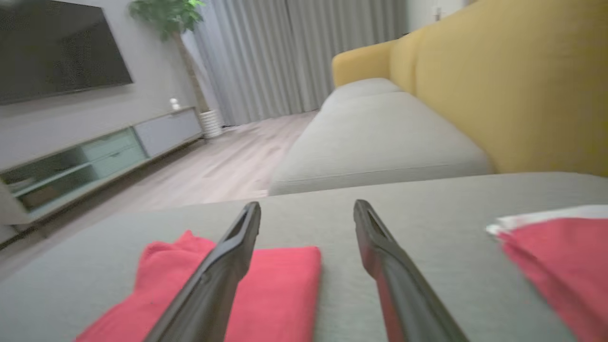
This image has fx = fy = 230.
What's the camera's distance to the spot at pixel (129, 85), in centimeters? 240.3 cm
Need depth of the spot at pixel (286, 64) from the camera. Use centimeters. 340.2 cm
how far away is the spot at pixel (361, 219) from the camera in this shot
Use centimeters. 9.6 cm
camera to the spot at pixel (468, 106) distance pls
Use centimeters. 65.7 cm
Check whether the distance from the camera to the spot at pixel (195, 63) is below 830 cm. yes
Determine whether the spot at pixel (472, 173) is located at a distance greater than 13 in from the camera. yes
